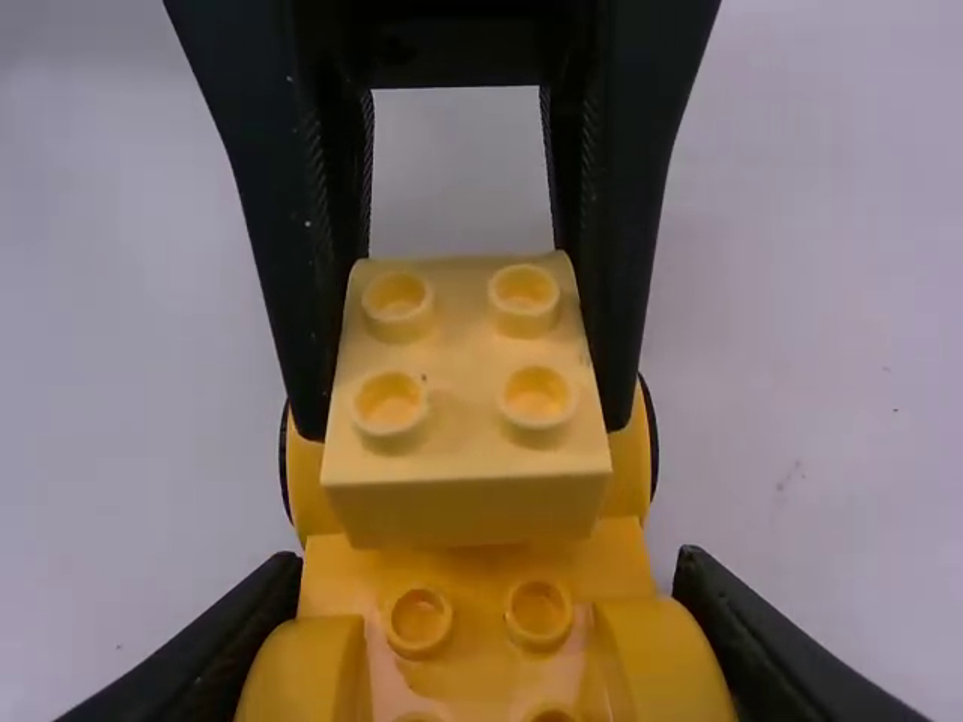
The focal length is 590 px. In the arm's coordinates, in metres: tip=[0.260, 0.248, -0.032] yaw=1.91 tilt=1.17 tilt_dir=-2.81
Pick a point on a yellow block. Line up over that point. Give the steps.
Yellow block: at (467, 427)
Where the gripper would land: (487, 584)
Gap right in the image ≈ -0.002 m
Gap up in the image ≈ 0.005 m
Image right, in the arm's axes = (cos(yaw), sin(yaw)) = (cos(1.91), sin(1.91)) = (-0.333, 0.943)
Image up, in the arm's axes = (-sin(yaw), cos(yaw)) = (-0.943, -0.333)
Move = gap right × image right + gap up × image up = -0.002 × (-0.333, 0.943) + 0.005 × (-0.943, -0.333) = (-0.004, -0.004) m
New position = tip + move = (0.260, 0.248) + (-0.004, -0.004) = (0.256, 0.244) m
Length of the move = √((-0.004)² + (-0.004)²) = 0.006 m
Lined up before the move (within 0.02 m)? 0.006 < 0.02, so yes
